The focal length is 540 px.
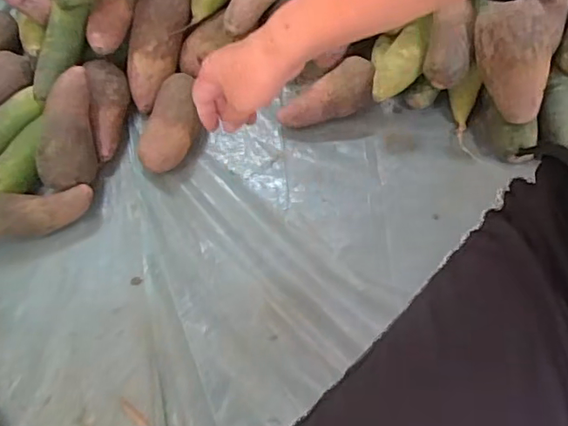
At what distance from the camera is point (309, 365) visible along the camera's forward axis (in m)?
0.630

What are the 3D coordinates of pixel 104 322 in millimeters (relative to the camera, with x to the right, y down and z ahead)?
(-219, 134, 652)

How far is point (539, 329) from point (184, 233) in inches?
19.41

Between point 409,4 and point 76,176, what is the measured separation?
0.494 meters

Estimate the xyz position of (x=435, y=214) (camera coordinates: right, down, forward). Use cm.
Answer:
(19.8, 0.2, 70.3)

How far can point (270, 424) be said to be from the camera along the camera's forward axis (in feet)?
1.972

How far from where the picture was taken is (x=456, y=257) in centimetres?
35.8

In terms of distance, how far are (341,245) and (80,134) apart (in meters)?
0.371

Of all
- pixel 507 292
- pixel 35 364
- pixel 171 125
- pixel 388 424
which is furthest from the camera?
pixel 171 125

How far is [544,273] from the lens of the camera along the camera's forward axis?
0.311 meters

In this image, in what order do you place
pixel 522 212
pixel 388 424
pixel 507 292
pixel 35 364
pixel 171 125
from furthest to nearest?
1. pixel 171 125
2. pixel 35 364
3. pixel 522 212
4. pixel 507 292
5. pixel 388 424

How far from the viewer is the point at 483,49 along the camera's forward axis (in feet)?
2.143

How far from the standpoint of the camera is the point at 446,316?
31.9cm

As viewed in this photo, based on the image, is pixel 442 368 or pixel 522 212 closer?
pixel 442 368

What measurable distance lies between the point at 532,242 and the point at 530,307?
1.86 inches

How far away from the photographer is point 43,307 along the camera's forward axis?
664mm

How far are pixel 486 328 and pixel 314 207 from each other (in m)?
0.428

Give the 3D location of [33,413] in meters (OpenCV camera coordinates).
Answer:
(-0.288, 0.231, 0.616)

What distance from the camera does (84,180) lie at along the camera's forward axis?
70.1 centimetres

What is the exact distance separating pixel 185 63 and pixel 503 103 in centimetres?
44.0

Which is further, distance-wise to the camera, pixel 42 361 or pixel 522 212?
pixel 42 361

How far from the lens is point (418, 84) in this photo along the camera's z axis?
2.402 feet

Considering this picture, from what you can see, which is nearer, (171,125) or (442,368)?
(442,368)
